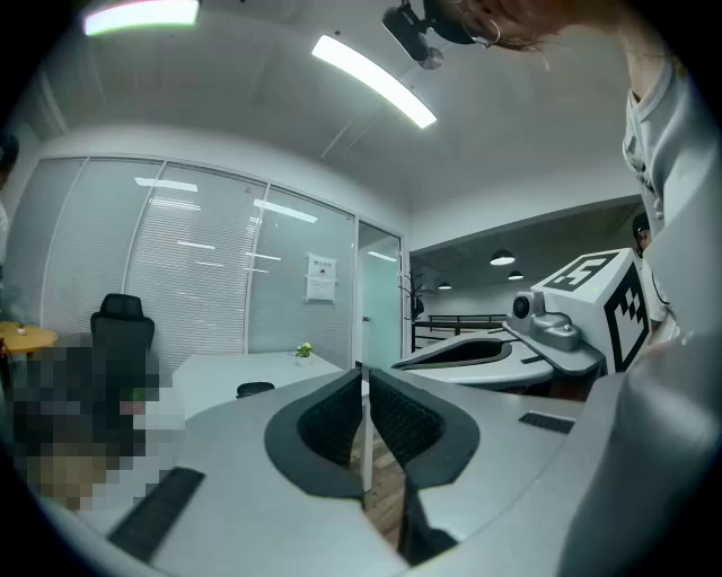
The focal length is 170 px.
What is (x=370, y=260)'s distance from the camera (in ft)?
7.257

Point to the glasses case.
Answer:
(256, 388)

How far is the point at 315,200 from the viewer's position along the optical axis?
1718mm

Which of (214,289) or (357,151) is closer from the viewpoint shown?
(214,289)

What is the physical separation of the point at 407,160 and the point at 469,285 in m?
2.767

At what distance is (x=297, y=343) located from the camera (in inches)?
58.48

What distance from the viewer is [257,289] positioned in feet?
4.357

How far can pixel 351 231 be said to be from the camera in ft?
6.574

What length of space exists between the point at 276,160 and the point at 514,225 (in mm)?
2791

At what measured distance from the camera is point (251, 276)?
1.296 meters

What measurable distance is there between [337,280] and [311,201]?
924mm

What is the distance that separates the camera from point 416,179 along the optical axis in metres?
2.679

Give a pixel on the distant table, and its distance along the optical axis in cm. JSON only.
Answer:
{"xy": [214, 371], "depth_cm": 74.7}

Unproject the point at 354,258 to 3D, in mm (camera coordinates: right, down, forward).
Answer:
(-81, -342, 1974)

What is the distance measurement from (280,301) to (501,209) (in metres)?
2.650

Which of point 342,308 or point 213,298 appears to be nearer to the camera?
point 213,298

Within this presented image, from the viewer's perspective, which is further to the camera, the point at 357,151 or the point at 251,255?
the point at 357,151

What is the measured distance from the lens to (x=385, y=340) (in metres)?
2.236

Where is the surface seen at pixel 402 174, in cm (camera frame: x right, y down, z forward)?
(71.2, -200.5, 263.0)
